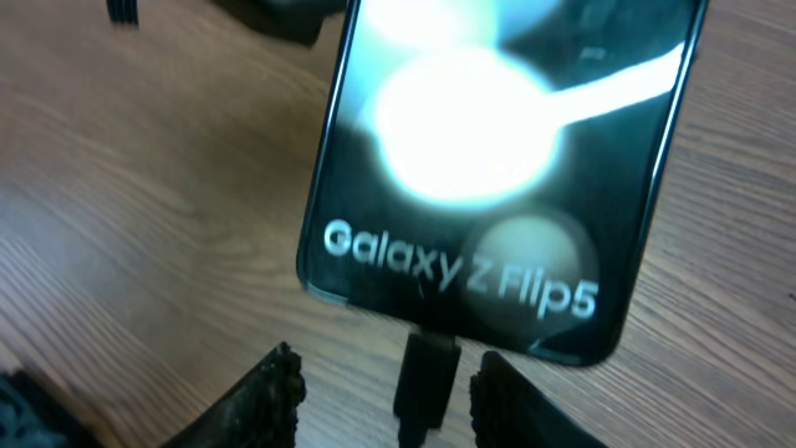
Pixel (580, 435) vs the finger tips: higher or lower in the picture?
lower
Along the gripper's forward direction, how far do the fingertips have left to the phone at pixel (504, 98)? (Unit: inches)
0.5 in
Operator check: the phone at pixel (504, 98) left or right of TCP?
right
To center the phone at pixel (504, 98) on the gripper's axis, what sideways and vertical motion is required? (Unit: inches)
right by 0.9 in, then up by 2.4 in
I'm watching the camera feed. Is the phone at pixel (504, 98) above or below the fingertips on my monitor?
above
